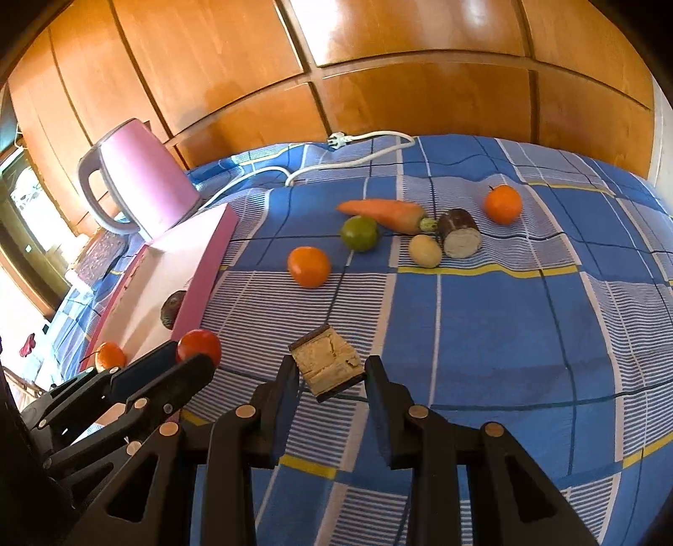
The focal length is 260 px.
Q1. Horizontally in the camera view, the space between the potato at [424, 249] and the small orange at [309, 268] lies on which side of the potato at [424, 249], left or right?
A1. Left.

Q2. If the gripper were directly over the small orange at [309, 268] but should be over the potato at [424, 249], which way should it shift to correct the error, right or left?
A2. Right.

